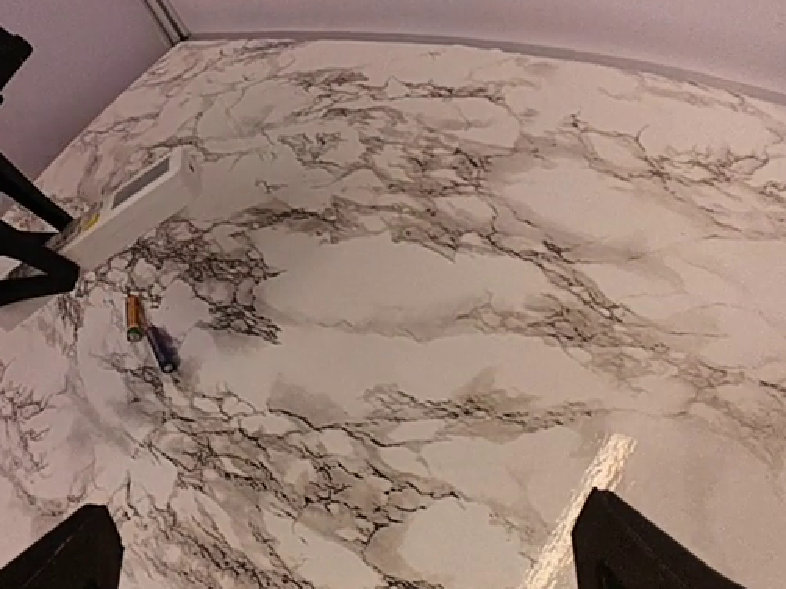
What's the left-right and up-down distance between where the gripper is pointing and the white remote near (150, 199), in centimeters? left by 9.3 centimeters, then up by 0.5 centimeters
